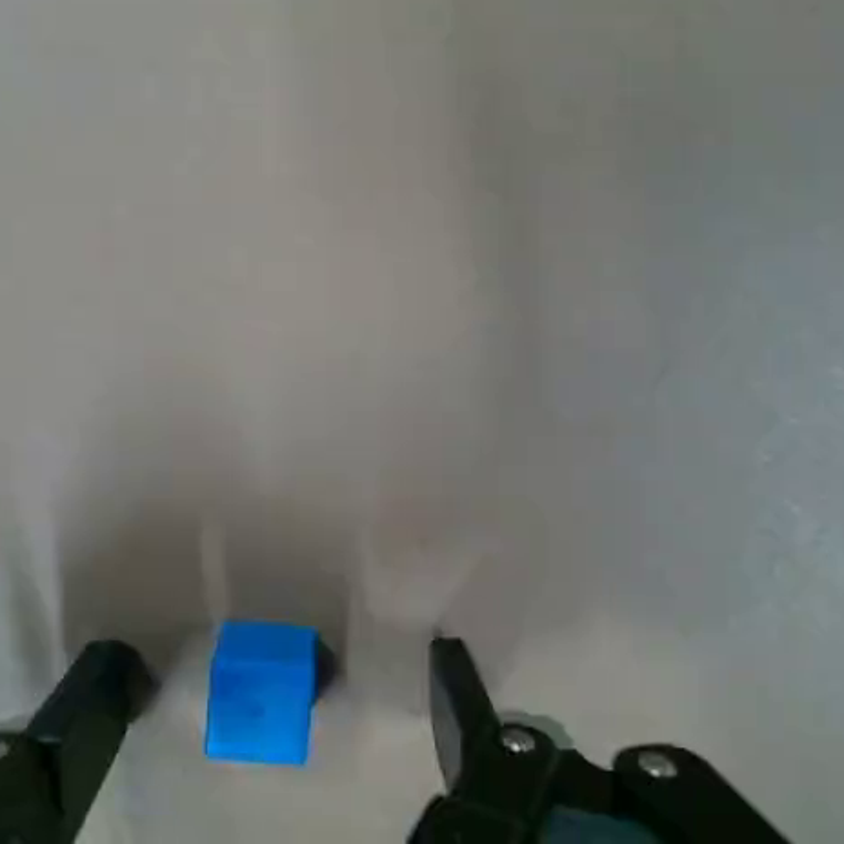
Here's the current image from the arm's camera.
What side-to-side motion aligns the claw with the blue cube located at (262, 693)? Left 2 millimeters.
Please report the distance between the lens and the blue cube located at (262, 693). 130 millimeters.
